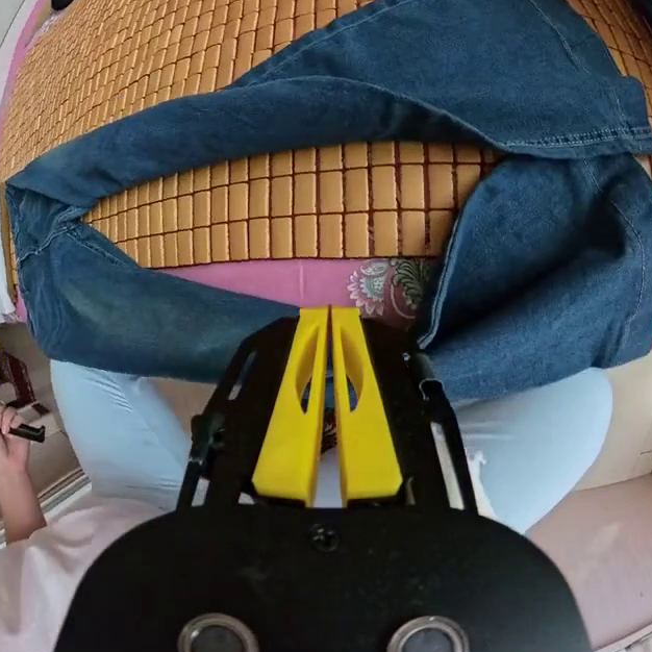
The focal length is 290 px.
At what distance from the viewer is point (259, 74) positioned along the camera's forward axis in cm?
14.7

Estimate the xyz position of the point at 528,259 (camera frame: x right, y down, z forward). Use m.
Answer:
(0.111, -0.035, 0.134)

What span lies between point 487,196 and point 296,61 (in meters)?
0.150

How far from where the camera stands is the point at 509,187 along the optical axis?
0.126 meters

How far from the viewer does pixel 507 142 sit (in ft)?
0.396

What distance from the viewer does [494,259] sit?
0.461 ft

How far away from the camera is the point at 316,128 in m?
0.144

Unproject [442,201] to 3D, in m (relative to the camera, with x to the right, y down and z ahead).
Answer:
(0.065, -0.068, 0.144)

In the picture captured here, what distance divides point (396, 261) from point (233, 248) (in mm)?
105

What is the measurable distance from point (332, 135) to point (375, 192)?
0.042 metres

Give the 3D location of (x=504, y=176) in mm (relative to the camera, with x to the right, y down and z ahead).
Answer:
(96, -79, 126)

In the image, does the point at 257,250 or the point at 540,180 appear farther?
the point at 257,250

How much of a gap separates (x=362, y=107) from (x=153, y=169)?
158 millimetres

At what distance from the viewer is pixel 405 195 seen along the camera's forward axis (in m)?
0.149

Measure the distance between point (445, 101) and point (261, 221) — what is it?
0.132 meters

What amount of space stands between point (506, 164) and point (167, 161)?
0.221 metres

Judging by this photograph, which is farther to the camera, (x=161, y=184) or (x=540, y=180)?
(x=161, y=184)

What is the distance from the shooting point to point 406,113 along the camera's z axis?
124mm

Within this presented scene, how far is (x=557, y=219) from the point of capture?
0.419 feet

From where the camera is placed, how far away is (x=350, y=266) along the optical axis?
16.5 centimetres
